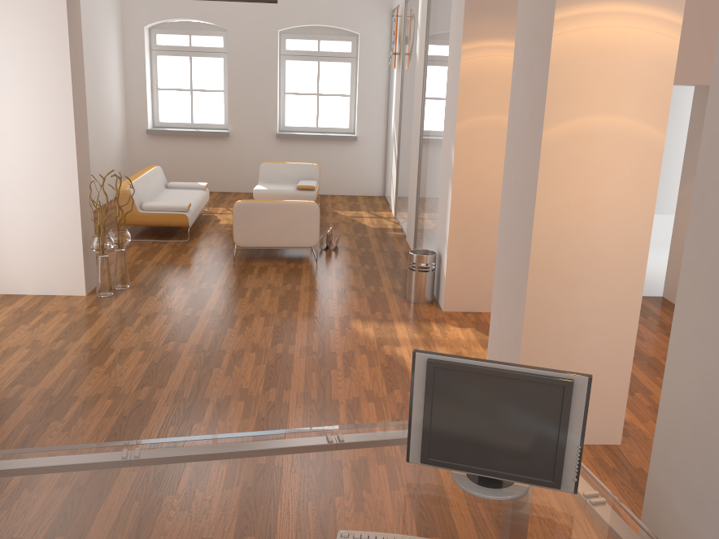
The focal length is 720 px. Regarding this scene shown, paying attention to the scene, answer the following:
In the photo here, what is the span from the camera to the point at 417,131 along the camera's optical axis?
822 cm

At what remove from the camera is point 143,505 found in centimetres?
207

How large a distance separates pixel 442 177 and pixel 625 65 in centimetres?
304

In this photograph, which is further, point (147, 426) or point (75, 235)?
point (75, 235)

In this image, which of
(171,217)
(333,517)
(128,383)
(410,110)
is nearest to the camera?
(333,517)

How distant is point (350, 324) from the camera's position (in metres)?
5.89

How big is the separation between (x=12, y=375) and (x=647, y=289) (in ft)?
28.3

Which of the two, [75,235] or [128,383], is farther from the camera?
[75,235]

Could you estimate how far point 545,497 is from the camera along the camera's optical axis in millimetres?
2194

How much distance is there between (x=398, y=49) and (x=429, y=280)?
5.24 meters

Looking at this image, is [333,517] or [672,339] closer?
[333,517]

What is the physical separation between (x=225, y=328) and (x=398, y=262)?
108 inches

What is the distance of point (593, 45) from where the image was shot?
11.5 ft

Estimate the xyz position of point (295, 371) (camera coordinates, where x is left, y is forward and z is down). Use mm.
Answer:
(437, 4932, 696)

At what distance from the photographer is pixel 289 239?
7.69 meters

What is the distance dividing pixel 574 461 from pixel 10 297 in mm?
5547

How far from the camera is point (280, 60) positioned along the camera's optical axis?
11970mm

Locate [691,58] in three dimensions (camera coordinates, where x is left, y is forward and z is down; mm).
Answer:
(-2690, 5863, -1706)

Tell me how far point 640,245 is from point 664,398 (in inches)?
65.7

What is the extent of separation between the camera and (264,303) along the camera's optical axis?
250 inches

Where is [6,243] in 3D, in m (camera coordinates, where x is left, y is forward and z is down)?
(3.06, 6.22, -0.22)

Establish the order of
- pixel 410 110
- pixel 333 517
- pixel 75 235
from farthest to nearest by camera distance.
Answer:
pixel 410 110 > pixel 75 235 > pixel 333 517

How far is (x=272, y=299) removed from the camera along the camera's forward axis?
21.2 feet
